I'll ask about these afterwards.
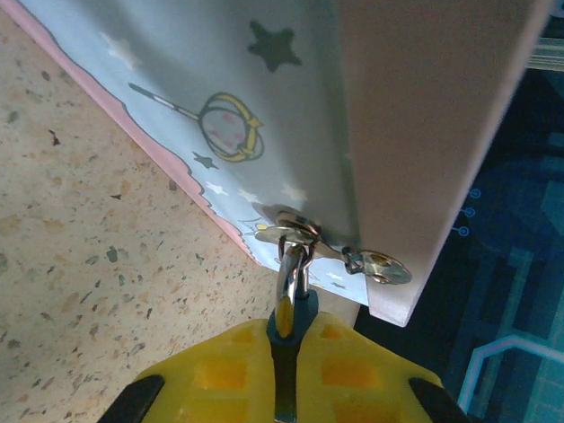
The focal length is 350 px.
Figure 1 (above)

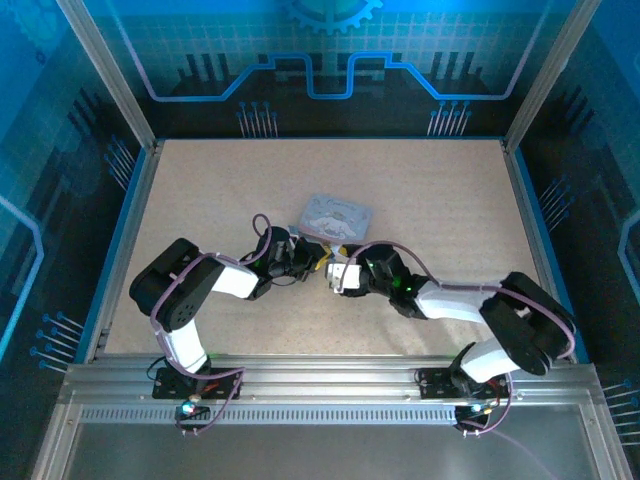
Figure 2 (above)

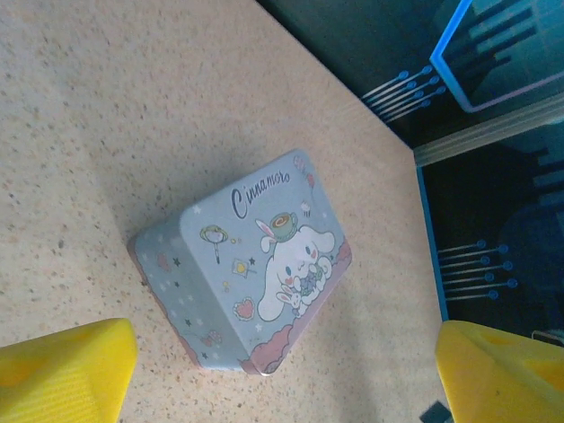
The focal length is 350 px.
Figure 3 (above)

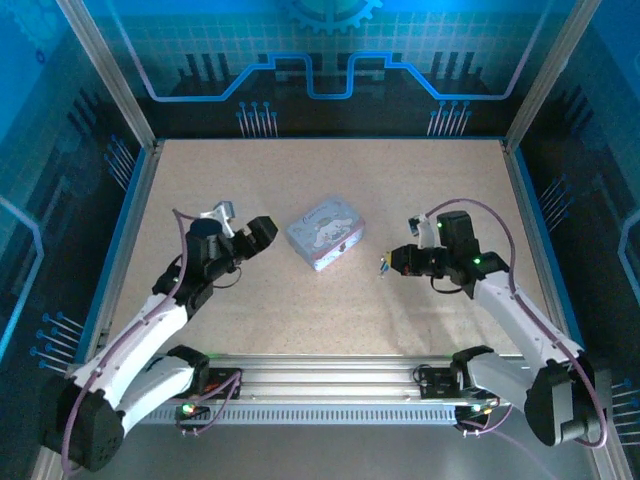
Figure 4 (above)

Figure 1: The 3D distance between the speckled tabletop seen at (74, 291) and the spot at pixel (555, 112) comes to 78 centimeters.
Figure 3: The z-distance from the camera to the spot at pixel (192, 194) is 32 centimeters.
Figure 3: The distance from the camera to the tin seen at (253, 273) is 25 centimeters.
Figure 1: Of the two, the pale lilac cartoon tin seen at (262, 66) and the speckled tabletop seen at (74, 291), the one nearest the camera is the pale lilac cartoon tin.
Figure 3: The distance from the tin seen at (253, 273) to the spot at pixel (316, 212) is 11 centimeters.
